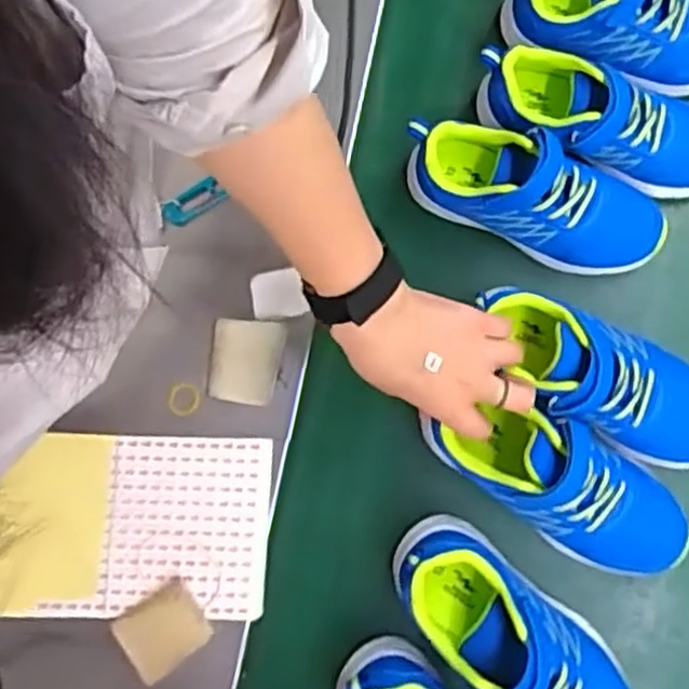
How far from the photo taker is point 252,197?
1.348ft

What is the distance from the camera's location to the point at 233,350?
1.908 feet

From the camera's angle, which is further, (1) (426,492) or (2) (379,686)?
(1) (426,492)

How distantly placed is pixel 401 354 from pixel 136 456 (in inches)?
8.75

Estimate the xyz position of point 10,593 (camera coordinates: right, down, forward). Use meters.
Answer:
(-0.226, 0.164, 0.578)

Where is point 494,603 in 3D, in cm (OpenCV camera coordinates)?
(10.3, 17.0, 53.0)

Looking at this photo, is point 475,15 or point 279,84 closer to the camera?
point 279,84

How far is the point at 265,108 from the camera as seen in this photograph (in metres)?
0.314

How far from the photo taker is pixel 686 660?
25.94 inches

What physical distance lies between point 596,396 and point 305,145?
0.268 metres

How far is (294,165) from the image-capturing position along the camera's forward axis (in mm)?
392

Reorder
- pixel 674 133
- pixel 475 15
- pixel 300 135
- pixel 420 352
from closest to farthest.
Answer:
pixel 300 135 → pixel 420 352 → pixel 674 133 → pixel 475 15

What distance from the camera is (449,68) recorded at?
623 mm

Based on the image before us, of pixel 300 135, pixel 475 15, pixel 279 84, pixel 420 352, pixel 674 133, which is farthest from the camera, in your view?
pixel 475 15

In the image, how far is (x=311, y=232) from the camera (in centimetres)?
42.3

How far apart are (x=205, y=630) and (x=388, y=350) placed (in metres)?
0.239

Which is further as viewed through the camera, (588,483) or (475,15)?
(475,15)

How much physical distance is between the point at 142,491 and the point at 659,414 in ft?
1.239

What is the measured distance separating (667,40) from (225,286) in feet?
1.444

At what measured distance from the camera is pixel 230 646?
65.0cm

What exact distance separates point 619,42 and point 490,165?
14.2 centimetres

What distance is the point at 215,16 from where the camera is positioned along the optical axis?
0.291 metres

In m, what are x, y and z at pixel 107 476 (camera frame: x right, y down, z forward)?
(-0.168, 0.090, 0.584)
